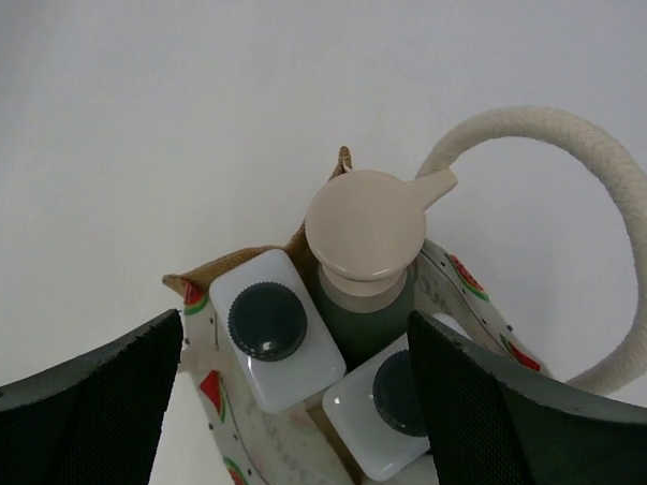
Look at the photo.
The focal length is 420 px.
distance from fingertips to the bag at pixel (x=288, y=461): 14 centimetres
fingertip distance (the white bottle at pixel (x=290, y=359)): 5 centimetres
